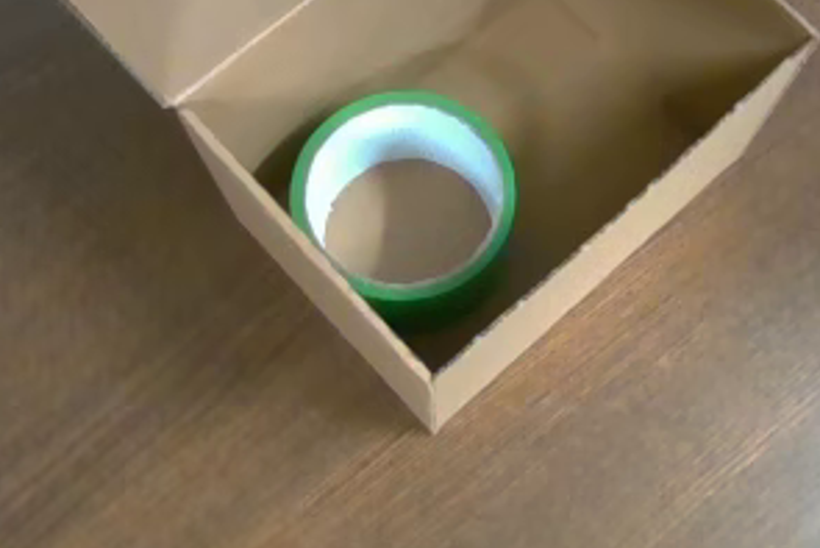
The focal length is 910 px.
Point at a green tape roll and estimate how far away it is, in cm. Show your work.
Pixel: (390, 126)
Endpoints: (333, 118), (494, 279)
Span in the image = √((494 − 333)² + (279 − 118)²) = 228 px
True span ≈ 9.2 cm
Depth = focal length × true span / span in the image = 910 × 9.2 / 228 = 36.7 cm
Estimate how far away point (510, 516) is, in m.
0.385
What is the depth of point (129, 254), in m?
0.404
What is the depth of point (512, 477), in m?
0.389
